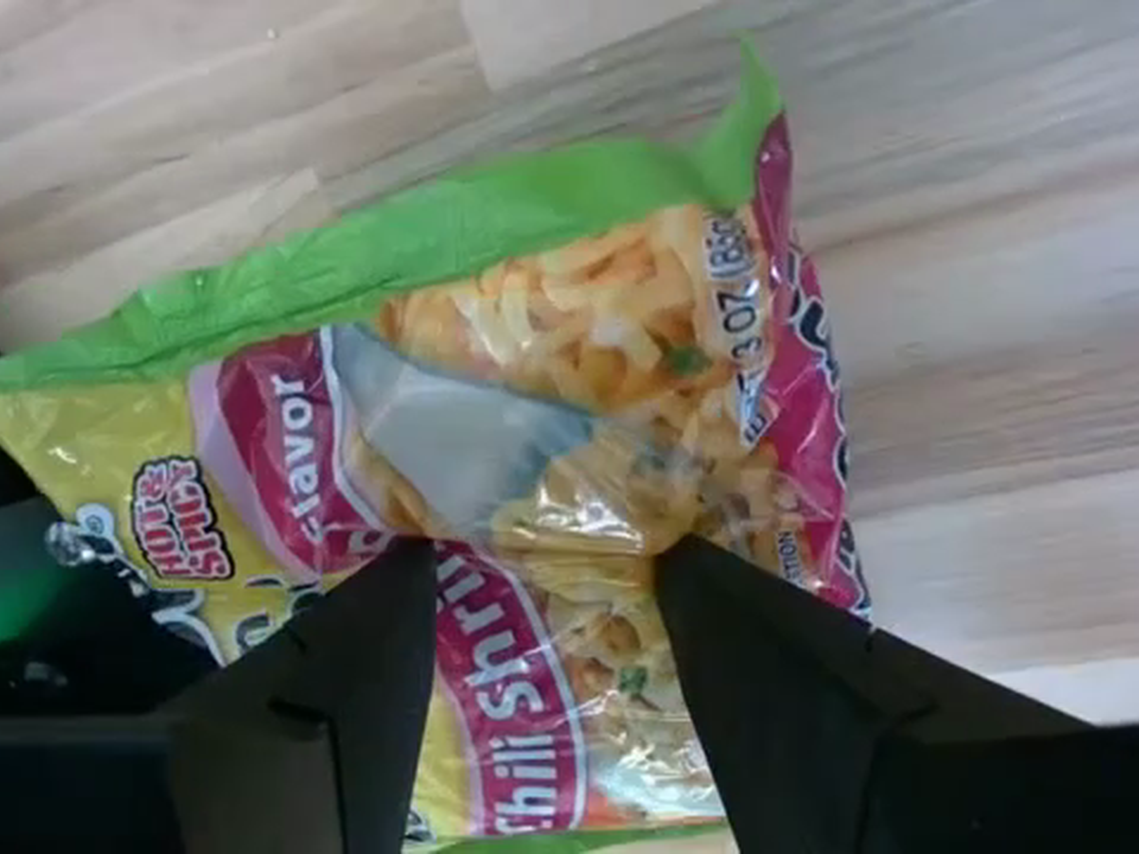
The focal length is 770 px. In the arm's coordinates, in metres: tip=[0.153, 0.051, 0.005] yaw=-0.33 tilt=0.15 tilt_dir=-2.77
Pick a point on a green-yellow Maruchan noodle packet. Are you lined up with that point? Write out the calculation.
Green-yellow Maruchan noodle packet: pixel (544, 406)
Where the gripper would land: (552, 569)
Offset right in the picture ≈ -0.001 m
Offset up in the picture ≈ 0.027 m
Picture right, in the arm's axes = (cos(yaw), sin(yaw)) = (cos(-0.33), sin(-0.33)) = (0.946, -0.324)
Picture up, in the arm's axes = (-sin(yaw), cos(yaw)) = (0.324, 0.946)
Move = offset right × picture right + offset up × picture up = -0.001 × (0.946, -0.324) + 0.027 × (0.324, 0.946) = (0.008, 0.026) m
New position = tip + move = (0.153, 0.051) + (0.008, 0.026) = (0.161, 0.077) m
Length of the move = √(0.008² + 0.026²) = 0.027 m
Lined up (within 0.02 m)? 0.027 ≥ 0.02, so no
